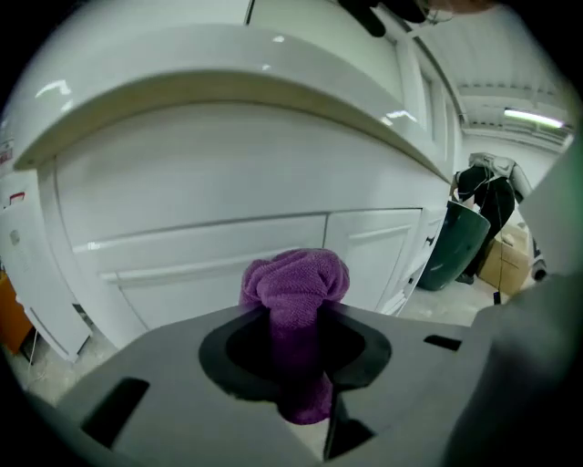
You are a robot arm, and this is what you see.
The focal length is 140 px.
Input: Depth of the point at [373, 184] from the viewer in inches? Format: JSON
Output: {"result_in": 6.2}
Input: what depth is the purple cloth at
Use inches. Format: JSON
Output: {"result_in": 3.2}
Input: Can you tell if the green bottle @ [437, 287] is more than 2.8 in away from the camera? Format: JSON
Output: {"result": null}
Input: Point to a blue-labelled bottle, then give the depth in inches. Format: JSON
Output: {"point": null, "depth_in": null}
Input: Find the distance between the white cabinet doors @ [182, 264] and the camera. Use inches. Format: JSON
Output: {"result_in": 4.0}
